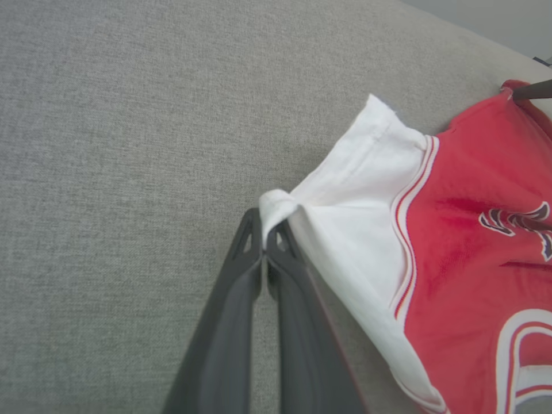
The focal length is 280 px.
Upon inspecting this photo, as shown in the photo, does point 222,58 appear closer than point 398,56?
Yes

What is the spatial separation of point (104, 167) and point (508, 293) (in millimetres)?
277

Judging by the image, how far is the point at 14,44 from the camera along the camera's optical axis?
0.135 metres

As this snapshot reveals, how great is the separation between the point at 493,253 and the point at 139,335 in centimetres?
23.1

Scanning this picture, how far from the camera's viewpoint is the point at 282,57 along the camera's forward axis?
0.671 ft

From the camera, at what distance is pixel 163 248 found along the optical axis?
13.4 cm

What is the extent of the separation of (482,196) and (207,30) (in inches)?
9.01

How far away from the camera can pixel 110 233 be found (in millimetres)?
127

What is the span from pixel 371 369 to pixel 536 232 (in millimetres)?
173

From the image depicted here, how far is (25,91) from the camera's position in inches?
5.10

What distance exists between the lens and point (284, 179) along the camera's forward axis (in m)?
0.170

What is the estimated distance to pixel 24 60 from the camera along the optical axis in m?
0.134

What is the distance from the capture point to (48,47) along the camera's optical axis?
141 mm

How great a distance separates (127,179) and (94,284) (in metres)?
0.052

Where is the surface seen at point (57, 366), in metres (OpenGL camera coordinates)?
(-0.090, -0.067, -0.108)

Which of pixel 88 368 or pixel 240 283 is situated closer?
pixel 240 283

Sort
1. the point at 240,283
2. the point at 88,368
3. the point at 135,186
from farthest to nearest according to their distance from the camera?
the point at 135,186 > the point at 88,368 > the point at 240,283

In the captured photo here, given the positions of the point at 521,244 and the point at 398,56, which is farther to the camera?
the point at 398,56

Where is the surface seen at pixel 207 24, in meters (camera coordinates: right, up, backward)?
(-0.049, 0.130, -0.190)

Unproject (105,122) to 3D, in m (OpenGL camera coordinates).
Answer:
(-0.091, 0.046, -0.141)

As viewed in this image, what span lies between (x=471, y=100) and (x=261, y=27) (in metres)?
0.222

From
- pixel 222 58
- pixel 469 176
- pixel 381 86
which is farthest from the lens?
pixel 381 86

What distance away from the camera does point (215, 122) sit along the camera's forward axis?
0.165 meters
